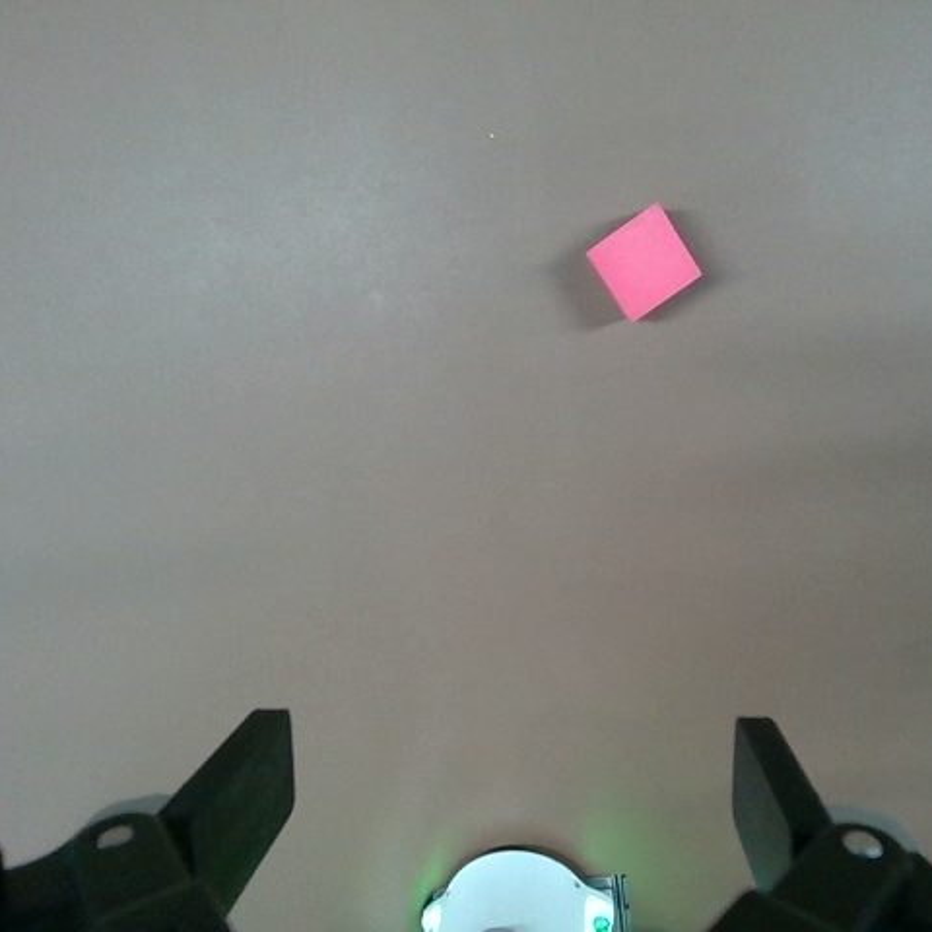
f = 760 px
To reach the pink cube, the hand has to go right.
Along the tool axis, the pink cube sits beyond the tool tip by 38 centimetres.
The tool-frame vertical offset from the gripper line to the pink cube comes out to 18 centimetres up.
